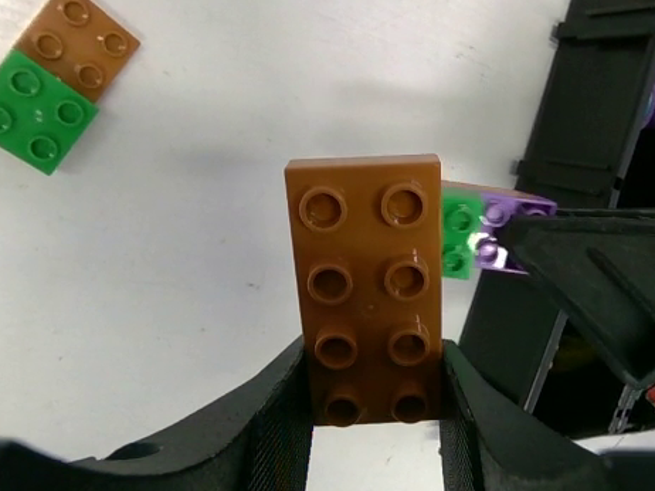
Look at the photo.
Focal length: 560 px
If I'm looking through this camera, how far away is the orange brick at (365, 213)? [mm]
119 millimetres
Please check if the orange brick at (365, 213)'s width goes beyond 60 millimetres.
no
